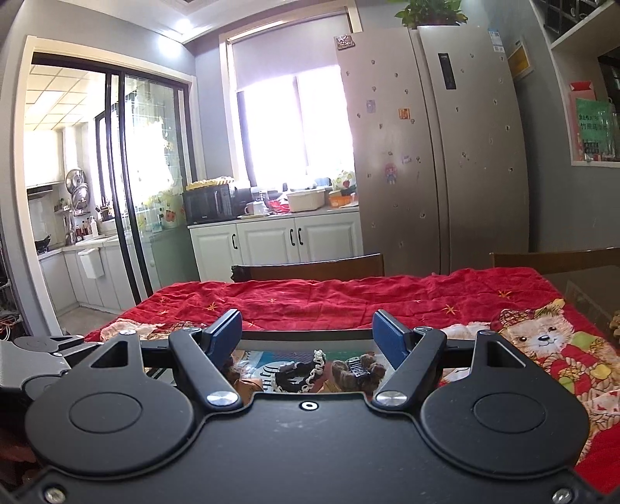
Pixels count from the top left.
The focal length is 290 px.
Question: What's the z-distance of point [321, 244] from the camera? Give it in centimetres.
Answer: 187.9 centimetres.

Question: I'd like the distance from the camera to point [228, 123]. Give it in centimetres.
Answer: 227.4 centimetres.

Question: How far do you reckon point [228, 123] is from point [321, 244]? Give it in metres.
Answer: 1.357 metres.

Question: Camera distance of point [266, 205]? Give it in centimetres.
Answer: 210.7 centimetres.

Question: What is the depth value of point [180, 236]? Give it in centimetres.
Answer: 227.4 centimetres.

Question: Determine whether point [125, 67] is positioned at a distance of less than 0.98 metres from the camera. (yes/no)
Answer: No.

